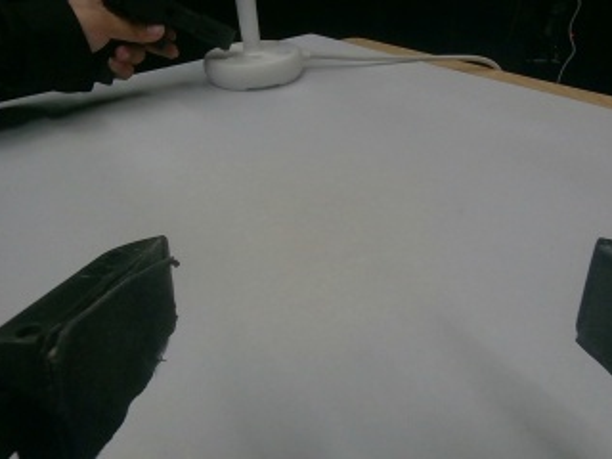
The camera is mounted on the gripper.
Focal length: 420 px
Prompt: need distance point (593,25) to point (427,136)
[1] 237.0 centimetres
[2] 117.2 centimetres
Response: [2]

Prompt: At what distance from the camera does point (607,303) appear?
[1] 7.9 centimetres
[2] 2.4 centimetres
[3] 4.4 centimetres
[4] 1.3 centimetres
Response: [1]

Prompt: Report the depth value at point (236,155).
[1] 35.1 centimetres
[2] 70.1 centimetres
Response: [1]

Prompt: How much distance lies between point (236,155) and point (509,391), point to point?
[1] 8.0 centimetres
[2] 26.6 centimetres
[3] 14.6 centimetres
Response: [2]

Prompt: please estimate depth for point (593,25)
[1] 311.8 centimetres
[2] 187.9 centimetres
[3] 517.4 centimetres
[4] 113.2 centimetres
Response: [4]

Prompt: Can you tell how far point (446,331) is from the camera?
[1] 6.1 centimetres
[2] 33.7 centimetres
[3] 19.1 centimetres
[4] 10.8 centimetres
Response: [3]

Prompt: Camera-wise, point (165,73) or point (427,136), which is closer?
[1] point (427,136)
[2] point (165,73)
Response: [1]

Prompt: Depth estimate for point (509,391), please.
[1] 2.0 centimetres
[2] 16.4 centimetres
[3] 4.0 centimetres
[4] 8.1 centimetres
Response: [2]

